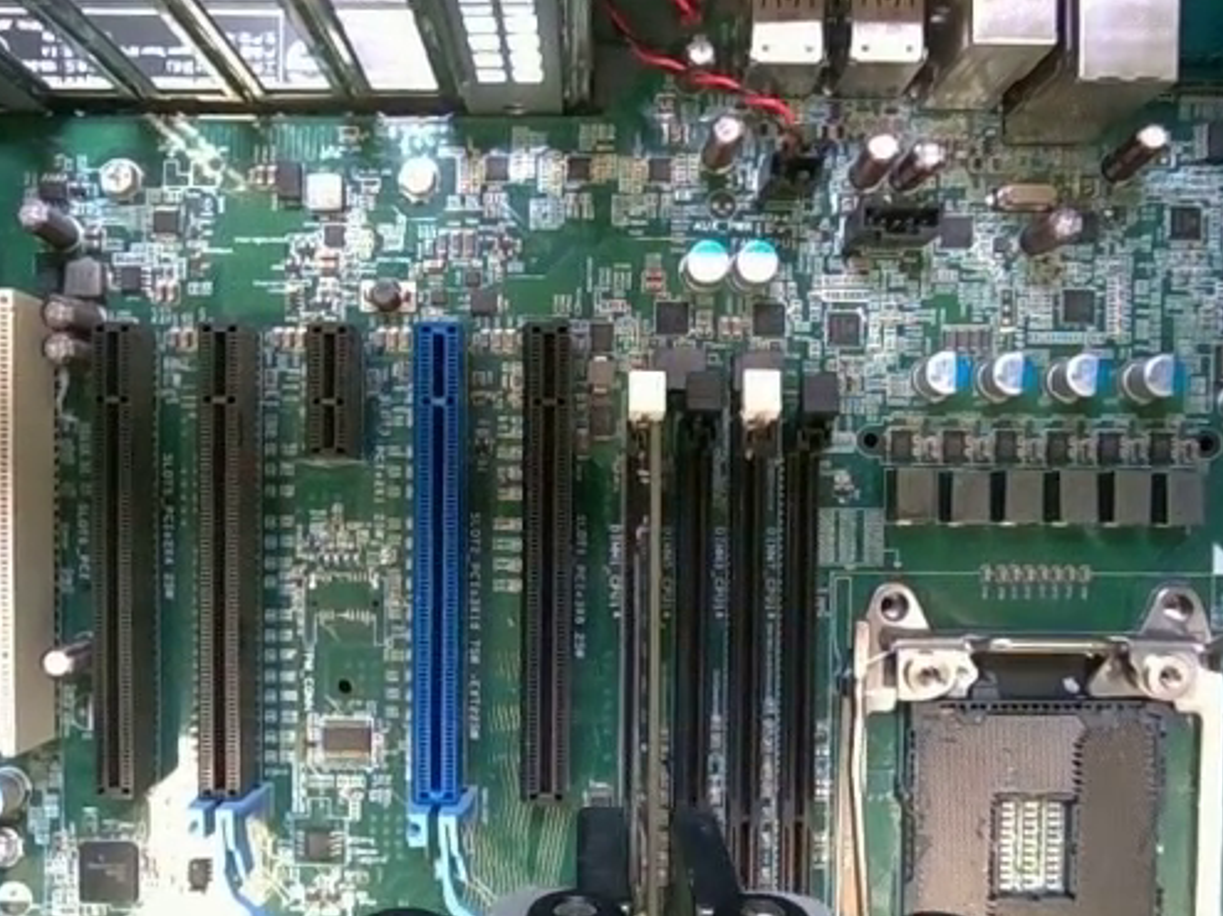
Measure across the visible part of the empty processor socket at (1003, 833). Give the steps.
Real span ≈ 4.9 cm
Edge pixels: (911, 828), (1155, 843)
Span in the image = sqrt((1155 - 911)^2 + (843 - 828)^2) = 244 px
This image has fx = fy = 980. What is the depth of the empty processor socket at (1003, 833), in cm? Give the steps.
Depth = focal length * real span / span in the image = 980 * 4.9 / 244 = 19.7 cm
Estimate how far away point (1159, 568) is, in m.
0.189
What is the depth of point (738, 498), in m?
0.186
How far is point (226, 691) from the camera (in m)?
0.182
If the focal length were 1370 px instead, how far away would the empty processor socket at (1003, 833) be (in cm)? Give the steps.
Depth = focal length * real span / span in the image = 1370 * 4.9 / 244 = 27.5 cm
